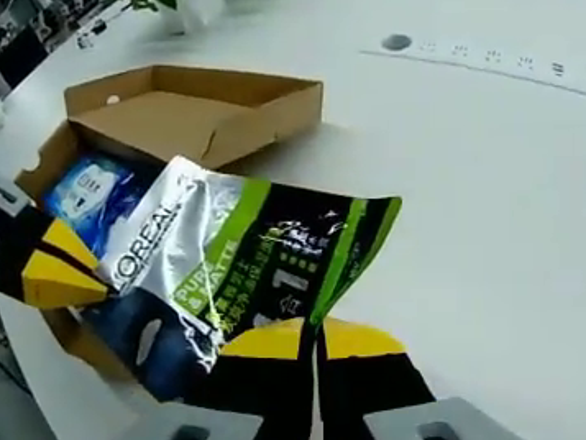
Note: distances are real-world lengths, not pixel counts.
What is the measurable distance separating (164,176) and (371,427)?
0.181 meters

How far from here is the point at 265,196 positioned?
0.563 feet

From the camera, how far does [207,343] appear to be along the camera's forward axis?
14.5 cm

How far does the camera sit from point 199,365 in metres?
0.141

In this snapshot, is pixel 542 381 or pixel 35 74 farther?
pixel 35 74

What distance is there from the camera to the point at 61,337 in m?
0.184

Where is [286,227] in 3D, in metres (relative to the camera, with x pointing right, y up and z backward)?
(-0.003, -0.003, -0.156)

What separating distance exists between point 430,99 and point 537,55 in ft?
0.553

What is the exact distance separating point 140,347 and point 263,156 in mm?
240

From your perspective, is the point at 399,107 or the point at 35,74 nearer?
the point at 399,107

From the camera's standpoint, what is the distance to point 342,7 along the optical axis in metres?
0.493

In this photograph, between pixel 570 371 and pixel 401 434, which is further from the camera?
pixel 570 371

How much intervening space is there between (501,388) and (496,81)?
0.993 feet

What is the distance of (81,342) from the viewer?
190 mm

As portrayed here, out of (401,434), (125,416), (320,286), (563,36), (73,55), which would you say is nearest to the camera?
(401,434)

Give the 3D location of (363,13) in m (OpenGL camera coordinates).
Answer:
(0.108, 0.317, -0.460)

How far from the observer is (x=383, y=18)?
0.436 meters

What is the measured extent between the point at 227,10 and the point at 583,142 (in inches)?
27.83

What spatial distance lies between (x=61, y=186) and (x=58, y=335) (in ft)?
0.909

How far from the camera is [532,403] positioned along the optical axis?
0.158 meters

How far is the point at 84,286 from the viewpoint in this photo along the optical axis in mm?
156

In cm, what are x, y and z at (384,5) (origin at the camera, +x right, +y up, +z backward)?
(14.6, 33.8, -46.1)

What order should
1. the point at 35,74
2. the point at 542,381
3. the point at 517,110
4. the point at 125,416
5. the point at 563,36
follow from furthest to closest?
the point at 35,74
the point at 563,36
the point at 517,110
the point at 125,416
the point at 542,381
